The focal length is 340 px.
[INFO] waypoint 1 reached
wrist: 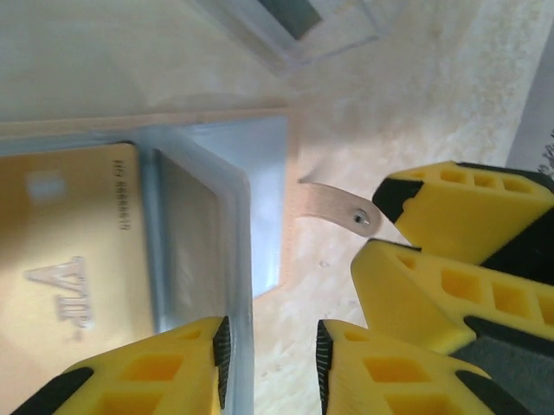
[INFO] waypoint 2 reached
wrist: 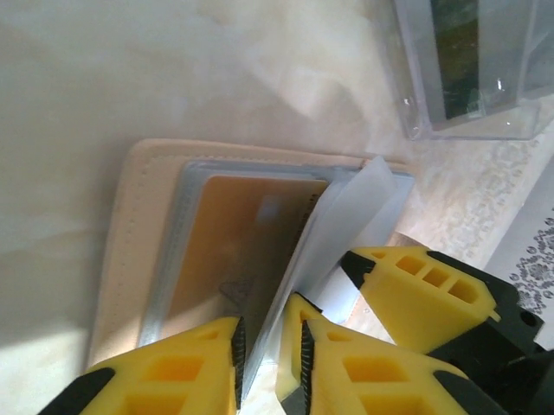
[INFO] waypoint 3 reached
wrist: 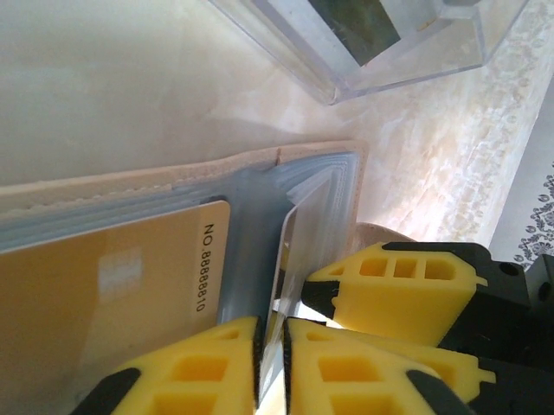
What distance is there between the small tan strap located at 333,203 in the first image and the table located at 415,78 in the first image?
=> I get 12.9 centimeters.
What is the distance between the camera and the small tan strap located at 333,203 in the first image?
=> It's roughly 19.9 centimeters from the lens.
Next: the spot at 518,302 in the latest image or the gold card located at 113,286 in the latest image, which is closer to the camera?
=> The gold card located at 113,286 in the latest image sits closer.
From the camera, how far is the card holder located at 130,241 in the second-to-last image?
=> It's about 8.7 centimeters away.
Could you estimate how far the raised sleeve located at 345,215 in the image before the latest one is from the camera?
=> It's about 14.2 centimeters away.
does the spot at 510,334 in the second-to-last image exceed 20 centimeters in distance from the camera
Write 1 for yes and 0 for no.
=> 0
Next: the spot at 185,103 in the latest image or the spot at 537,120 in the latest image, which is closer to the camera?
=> Pretty sure it's the spot at 185,103 in the latest image.
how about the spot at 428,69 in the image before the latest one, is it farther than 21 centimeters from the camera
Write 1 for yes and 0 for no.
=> 0
